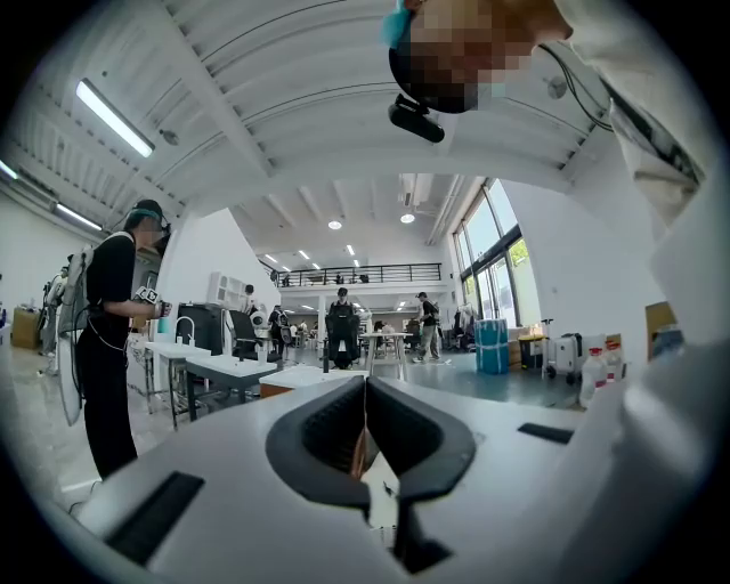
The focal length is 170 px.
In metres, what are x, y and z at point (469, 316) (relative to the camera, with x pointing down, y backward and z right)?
(0.746, -4.830, 3.227)

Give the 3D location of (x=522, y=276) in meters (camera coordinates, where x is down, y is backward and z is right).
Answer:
(-0.350, -3.001, 3.476)

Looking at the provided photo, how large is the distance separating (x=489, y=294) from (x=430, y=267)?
273.2 cm

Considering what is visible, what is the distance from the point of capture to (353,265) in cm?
680.3

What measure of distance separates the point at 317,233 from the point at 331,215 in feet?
3.020

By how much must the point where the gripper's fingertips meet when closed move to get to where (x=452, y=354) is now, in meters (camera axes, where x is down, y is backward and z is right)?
(1.815, -4.609, 2.627)

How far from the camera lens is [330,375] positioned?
1.126 metres

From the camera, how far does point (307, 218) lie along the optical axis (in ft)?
20.920

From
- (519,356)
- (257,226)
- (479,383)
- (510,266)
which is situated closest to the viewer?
(479,383)

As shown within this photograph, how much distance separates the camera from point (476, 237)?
186.43 inches

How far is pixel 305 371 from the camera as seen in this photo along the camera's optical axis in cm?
123.3

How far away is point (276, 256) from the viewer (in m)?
6.923

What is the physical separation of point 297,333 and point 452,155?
7.068 m

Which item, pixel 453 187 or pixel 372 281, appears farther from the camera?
pixel 372 281

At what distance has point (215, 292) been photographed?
9.995ft

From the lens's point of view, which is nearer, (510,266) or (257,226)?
(510,266)

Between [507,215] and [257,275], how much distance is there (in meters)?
6.909

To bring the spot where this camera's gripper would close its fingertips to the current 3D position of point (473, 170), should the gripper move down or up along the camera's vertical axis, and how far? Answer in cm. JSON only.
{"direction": "up", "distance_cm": 139.0}

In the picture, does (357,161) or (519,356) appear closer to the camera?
(357,161)

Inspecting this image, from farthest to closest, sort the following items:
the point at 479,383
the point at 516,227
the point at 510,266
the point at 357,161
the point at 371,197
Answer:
the point at 371,197, the point at 510,266, the point at 516,227, the point at 479,383, the point at 357,161

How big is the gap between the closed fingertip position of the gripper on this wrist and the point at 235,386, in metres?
1.337

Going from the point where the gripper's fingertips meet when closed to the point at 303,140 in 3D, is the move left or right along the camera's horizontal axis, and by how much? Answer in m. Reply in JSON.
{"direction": "left", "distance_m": 0.655}

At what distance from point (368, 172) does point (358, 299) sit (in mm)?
5707

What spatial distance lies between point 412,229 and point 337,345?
5713mm

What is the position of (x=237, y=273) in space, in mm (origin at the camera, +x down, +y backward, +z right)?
(-498, -3838, -3273)

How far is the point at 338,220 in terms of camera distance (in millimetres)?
6495

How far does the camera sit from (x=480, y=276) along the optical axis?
4723mm
